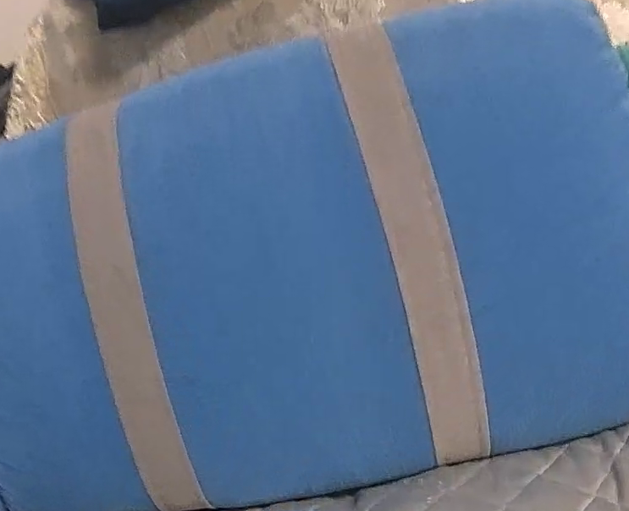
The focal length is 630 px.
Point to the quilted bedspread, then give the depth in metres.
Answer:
[565, 500], 0.374 metres

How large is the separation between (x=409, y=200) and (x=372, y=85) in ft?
0.274

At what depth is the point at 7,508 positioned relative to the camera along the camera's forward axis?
0.492m

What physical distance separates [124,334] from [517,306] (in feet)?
0.898

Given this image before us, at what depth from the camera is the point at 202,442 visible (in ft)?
1.423

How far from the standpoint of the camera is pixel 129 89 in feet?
1.763

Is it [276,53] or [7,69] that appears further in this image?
[7,69]

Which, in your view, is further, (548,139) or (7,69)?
(7,69)

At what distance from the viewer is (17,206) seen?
1.468 feet

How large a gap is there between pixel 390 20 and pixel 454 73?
67 mm

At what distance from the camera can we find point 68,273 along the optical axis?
1.432 ft

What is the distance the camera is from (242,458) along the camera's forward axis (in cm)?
43.4

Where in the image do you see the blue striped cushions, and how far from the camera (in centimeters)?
(270, 245), 42.0 centimeters

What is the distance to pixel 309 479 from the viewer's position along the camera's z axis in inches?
17.20

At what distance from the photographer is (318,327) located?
419 millimetres

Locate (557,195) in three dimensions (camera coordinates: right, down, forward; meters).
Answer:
(0.163, -0.046, 0.404)

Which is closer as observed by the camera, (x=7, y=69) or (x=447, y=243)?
(x=447, y=243)

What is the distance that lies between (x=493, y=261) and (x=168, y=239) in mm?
219

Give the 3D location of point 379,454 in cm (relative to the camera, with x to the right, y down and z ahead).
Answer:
(4.8, 14.0, 43.0)
